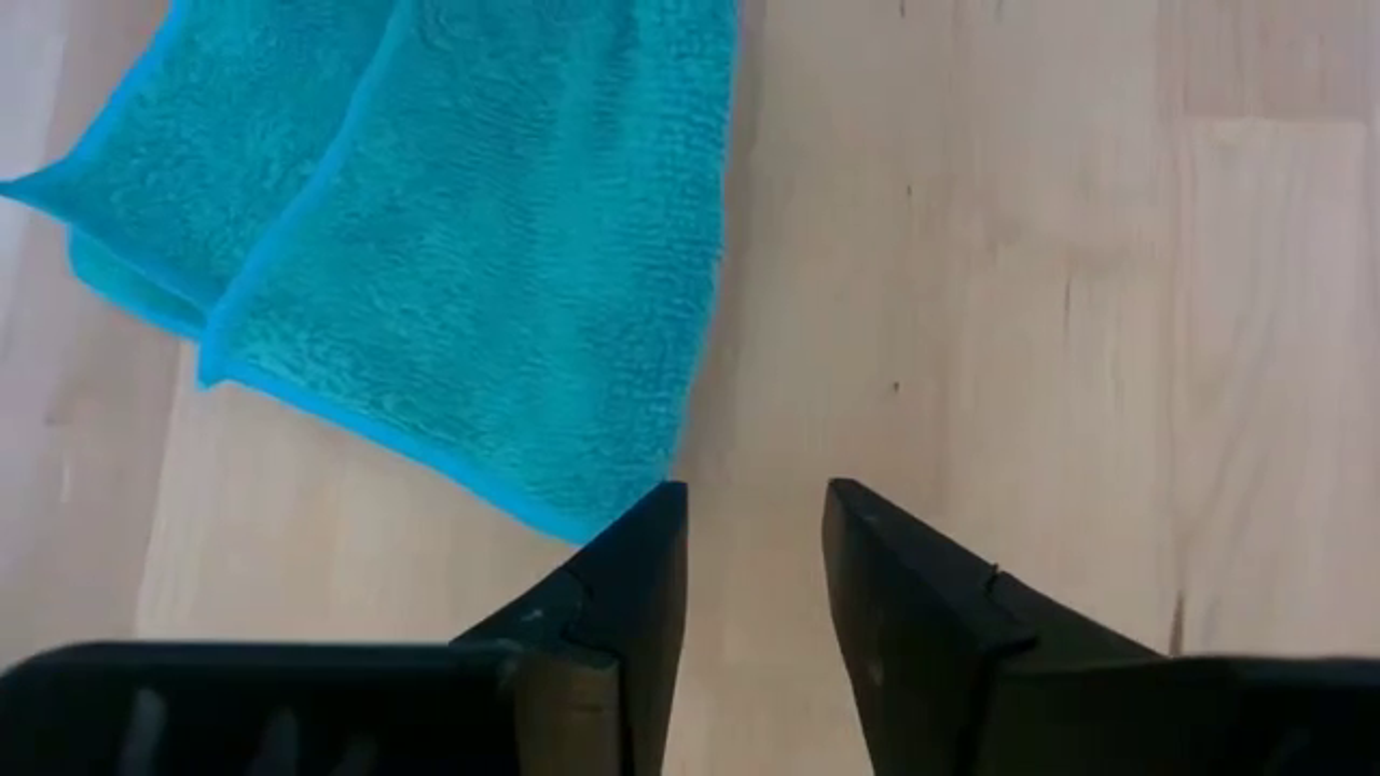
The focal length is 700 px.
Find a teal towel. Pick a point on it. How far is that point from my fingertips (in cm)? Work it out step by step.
Where the fingertips would meet: pixel (760, 517), depth ≈ 11.0 cm
Teal towel: pixel (384, 190), depth ≈ 16.3 cm
Ahead = object depth - fingertip depth = 16.3 - 11.0 = 5.3 cm
Right of the fingertips ≈ -8.3 cm
Down from the fingertips ≈ -6.7 cm
Total distance = √(ahead² + right² + down²) = √(5.3² + (-8.3)² + (-6.7)²) = 11.9 cm
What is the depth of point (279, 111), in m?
0.17
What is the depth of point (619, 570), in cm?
7.4
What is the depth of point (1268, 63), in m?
0.17
